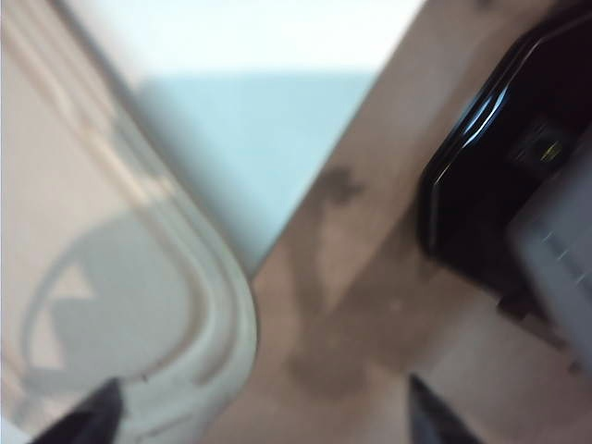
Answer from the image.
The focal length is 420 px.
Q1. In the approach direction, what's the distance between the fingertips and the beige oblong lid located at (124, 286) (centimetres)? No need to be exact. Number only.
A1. 5

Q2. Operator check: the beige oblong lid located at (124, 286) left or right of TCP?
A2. left

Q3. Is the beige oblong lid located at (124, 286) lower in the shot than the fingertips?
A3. no

